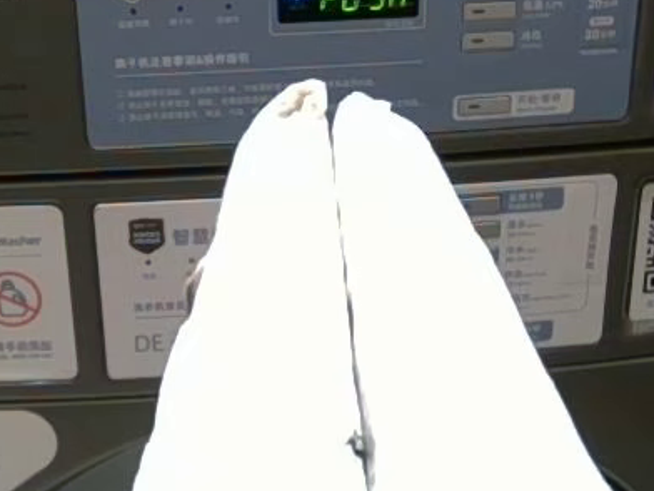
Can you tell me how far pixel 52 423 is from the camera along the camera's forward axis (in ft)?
2.01

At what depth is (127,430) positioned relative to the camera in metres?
0.62

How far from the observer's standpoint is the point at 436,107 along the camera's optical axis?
1.847ft

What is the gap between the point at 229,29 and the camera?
1.734 feet

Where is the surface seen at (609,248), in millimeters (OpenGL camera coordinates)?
(154, 0, -624)

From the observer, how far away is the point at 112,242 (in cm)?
57.0

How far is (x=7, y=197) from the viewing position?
0.55 metres

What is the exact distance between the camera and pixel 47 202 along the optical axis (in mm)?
556

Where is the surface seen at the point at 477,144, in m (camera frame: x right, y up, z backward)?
(0.077, 0.054, -0.579)

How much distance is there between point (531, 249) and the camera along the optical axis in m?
0.61

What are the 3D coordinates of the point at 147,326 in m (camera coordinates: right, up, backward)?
(-0.099, -0.043, -0.593)

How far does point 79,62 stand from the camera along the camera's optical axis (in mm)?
526
